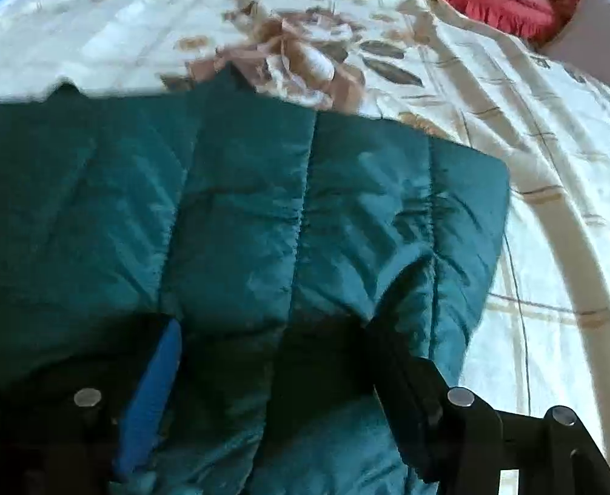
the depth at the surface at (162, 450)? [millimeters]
Close to 107 mm.
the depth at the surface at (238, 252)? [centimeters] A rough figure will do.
Its depth is about 13 cm.
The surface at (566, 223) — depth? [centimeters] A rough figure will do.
Maybe 22 cm.
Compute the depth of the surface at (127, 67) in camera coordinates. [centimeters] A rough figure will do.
31 cm, roughly.
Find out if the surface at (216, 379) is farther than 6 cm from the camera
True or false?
true
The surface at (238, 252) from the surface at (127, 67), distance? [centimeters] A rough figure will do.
Roughly 29 cm.
